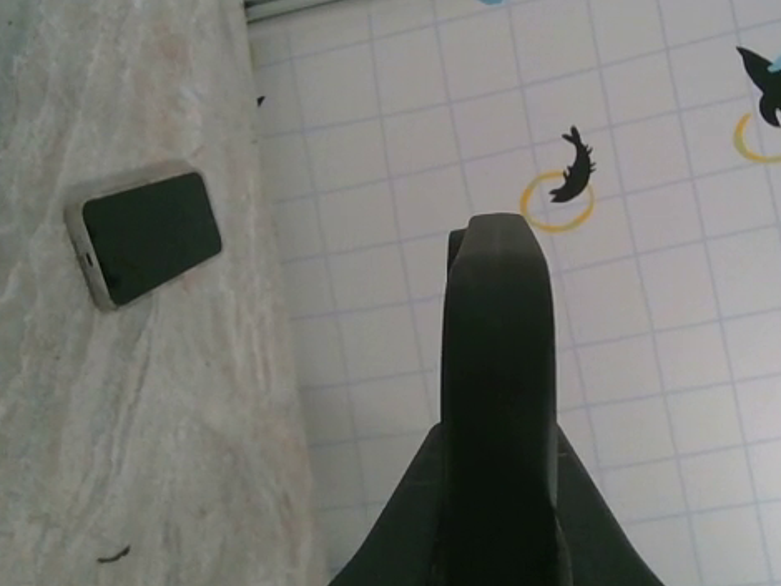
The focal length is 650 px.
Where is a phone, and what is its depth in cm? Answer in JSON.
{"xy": [138, 236], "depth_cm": 43.7}
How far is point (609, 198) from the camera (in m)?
0.708
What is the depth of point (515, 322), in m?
0.071
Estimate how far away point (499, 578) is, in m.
0.069
